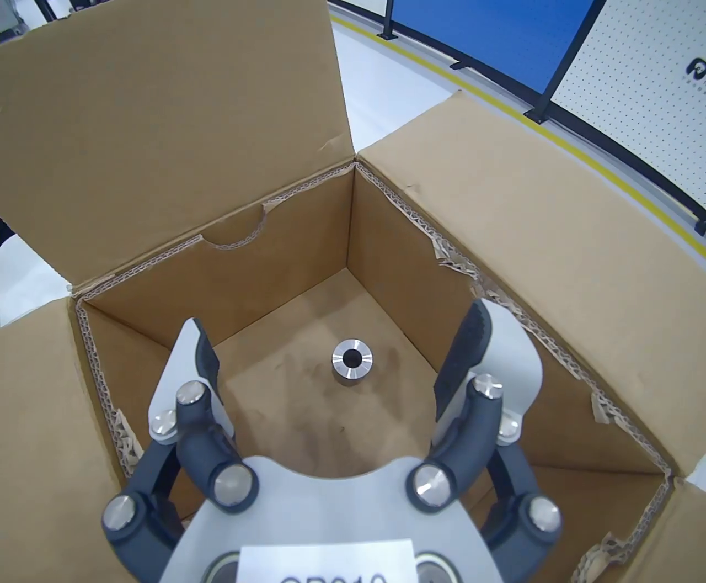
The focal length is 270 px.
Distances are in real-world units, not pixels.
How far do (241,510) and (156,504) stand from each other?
0.035 meters

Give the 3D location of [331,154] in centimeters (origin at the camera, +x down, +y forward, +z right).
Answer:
(-11.6, 21.4, -0.9)

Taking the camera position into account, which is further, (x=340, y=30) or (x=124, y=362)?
(x=340, y=30)

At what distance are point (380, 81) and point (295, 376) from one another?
2.195 metres

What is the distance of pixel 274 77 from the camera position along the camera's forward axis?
164mm

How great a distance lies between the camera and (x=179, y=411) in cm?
7.8

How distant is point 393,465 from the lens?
0.061 m

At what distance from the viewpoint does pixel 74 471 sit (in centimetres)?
11.7

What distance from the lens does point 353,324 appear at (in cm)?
31.7

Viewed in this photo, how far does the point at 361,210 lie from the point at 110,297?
209mm

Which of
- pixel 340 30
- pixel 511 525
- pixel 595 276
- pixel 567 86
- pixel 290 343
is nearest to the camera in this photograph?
pixel 511 525

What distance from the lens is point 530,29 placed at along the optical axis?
4.572 ft

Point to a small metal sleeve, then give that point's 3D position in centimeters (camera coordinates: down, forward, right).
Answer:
[353, 362], at (6.5, 25.9, 1.1)

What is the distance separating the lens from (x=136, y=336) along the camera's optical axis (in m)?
0.212

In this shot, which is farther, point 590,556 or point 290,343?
point 290,343

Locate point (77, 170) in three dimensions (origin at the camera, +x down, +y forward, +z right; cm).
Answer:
(-7.0, 13.5, -14.4)

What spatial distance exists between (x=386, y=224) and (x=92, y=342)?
0.222m

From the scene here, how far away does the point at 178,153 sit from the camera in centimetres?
15.8

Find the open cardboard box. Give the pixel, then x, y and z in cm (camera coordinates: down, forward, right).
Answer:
(496,181), at (-8.7, 19.3, 11.8)
